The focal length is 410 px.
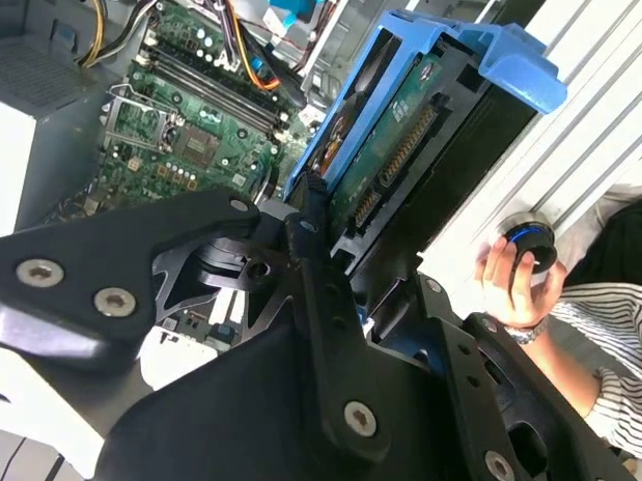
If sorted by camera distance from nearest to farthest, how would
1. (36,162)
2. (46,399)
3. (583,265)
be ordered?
(46,399), (36,162), (583,265)

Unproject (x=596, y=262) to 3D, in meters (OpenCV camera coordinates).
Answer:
(0.503, 0.041, 0.742)

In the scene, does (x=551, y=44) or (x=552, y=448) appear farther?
(x=551, y=44)

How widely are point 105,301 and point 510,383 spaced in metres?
0.094

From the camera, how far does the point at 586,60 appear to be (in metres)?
0.419

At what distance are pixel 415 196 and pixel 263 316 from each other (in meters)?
0.055

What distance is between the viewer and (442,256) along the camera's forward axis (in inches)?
21.69

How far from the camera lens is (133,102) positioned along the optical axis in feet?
1.343

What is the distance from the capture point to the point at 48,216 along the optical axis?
1.337 feet

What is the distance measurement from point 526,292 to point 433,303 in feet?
1.398

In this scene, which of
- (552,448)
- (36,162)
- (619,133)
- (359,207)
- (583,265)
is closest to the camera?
(552,448)

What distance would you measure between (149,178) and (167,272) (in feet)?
1.394

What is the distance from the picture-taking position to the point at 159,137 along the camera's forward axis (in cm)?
44.5

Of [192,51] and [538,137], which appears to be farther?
[538,137]

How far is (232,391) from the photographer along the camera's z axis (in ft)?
0.216

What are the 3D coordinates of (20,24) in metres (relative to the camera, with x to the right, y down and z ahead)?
(-0.291, -0.210, 0.393)

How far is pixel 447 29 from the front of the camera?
11.2cm

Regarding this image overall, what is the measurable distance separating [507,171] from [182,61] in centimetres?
37.5

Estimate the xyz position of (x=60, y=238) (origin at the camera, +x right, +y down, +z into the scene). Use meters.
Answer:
(-0.046, 0.000, 0.072)

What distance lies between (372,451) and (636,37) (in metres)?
0.520

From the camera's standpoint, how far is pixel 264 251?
0.352 ft

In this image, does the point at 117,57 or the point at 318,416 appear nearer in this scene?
the point at 318,416

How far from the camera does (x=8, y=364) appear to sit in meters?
0.062
